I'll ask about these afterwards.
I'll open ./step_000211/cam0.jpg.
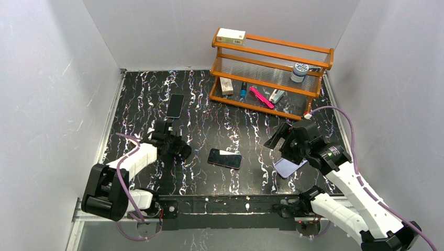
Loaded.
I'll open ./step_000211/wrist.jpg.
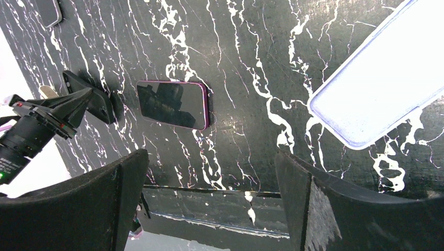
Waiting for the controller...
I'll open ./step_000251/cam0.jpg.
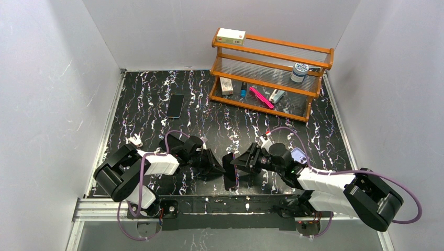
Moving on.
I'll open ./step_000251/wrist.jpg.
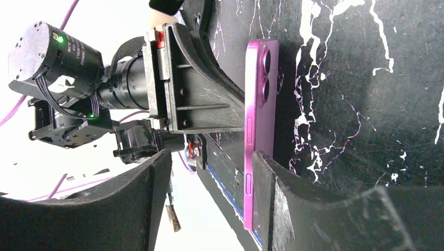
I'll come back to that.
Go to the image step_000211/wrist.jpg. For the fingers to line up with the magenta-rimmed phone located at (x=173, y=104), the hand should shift 6.6 centimeters left.
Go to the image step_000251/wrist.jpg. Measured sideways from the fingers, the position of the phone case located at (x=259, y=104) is 3.3 centimeters right.
